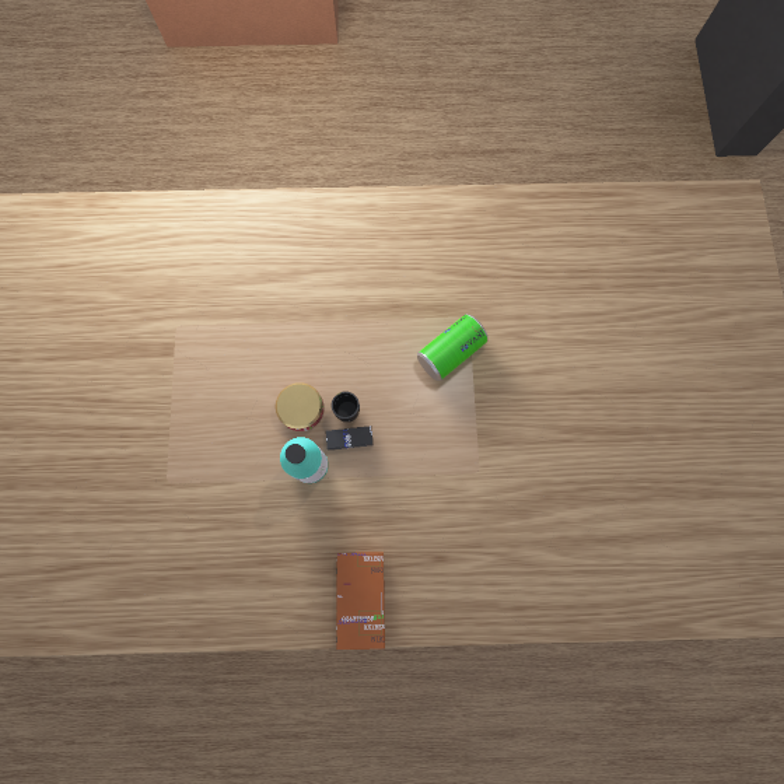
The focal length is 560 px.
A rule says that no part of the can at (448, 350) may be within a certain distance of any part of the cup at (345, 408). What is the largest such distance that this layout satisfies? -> 13.6 cm
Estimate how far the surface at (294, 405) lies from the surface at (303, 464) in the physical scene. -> 16.5 cm
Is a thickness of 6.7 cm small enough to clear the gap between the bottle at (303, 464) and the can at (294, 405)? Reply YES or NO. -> NO
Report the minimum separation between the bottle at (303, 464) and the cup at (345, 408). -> 6.1 cm
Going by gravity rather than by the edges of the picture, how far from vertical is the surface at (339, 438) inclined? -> 89 degrees
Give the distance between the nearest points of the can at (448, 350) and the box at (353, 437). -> 14.5 cm
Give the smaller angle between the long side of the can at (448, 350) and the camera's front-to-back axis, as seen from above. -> 49 degrees
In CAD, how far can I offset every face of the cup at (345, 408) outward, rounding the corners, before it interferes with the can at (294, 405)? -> 2.0 cm
